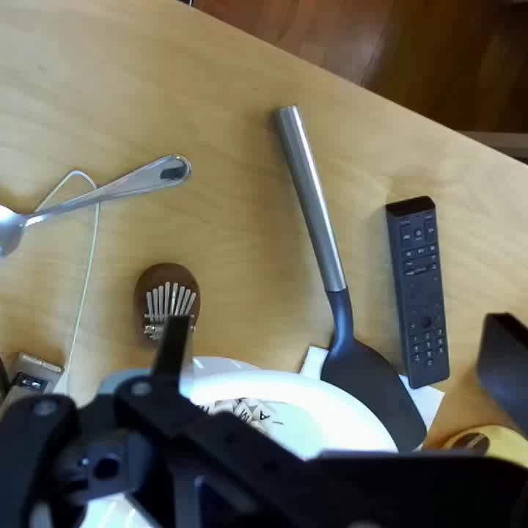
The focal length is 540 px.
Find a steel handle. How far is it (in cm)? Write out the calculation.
Position in the image: (298, 152)
Edges: (285, 107), (335, 291)
Size in pixels = √((335 - 285)² + (291 - 107)²) = 191 px
Real size ≈ 16.4 cm
Distance = focal length × real size / size in pixels = 540 × 16.4 / 191 = 46.4 cm
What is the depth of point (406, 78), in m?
1.297
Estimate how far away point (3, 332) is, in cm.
41.5
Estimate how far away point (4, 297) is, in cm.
40.8
